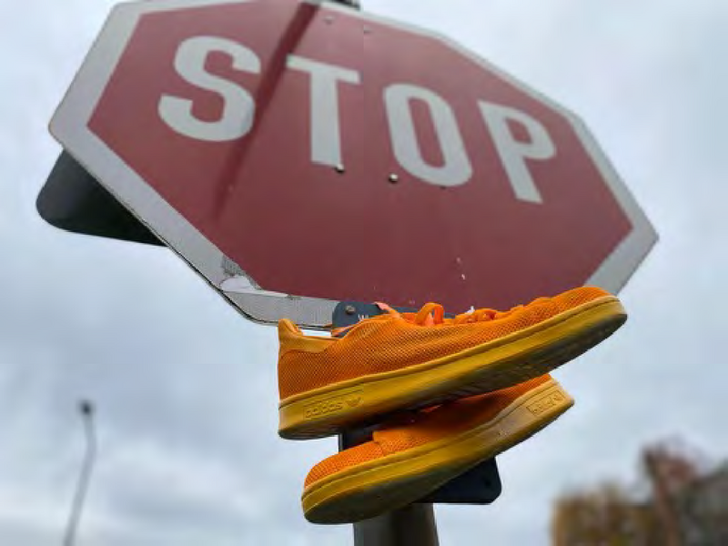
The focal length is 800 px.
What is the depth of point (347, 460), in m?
0.582
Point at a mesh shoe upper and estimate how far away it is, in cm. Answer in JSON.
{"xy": [404, 341], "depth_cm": 63.9}
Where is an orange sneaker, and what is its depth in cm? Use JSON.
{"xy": [429, 358], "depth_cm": 62.4}
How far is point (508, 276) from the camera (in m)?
0.840
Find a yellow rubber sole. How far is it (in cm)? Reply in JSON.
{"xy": [450, 372], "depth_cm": 60.4}
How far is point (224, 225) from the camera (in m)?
0.730
